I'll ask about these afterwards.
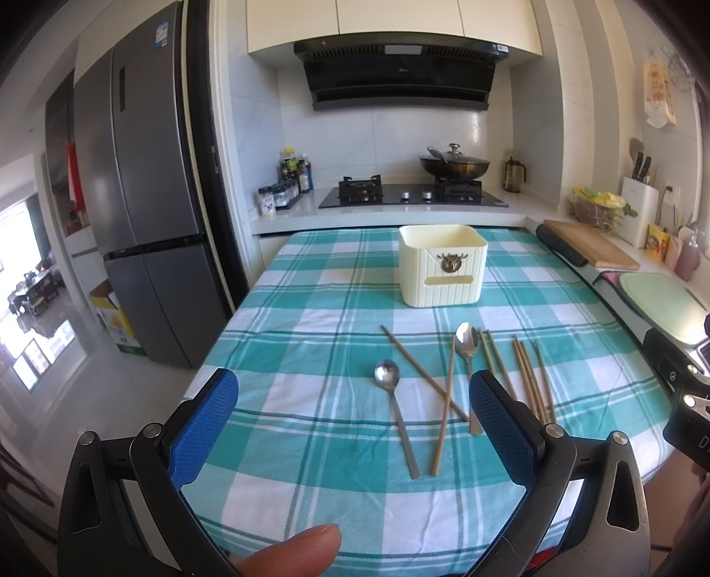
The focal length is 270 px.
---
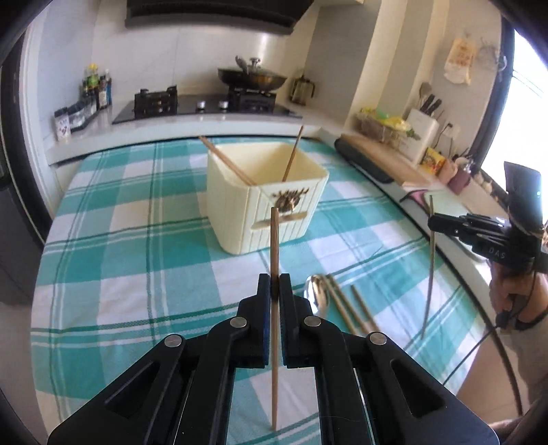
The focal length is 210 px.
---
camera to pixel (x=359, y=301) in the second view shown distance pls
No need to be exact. roughly 298 mm
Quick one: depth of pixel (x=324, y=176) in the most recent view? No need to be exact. roughly 312 mm
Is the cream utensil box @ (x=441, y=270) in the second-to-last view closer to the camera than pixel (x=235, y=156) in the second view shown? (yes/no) no
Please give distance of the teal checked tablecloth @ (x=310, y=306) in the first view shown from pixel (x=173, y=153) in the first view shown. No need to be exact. roughly 807 mm
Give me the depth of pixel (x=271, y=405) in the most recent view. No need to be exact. roughly 172 mm
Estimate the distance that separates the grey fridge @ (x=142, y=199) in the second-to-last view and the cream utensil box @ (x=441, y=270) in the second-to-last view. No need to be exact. roughly 1163 mm
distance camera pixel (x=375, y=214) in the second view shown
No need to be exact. roughly 490 mm
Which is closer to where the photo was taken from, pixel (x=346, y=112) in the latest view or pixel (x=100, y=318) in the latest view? pixel (x=100, y=318) in the latest view
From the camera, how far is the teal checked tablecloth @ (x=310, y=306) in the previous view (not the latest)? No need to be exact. roughly 558 mm
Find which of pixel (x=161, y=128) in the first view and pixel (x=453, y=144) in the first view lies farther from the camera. pixel (x=453, y=144) in the first view
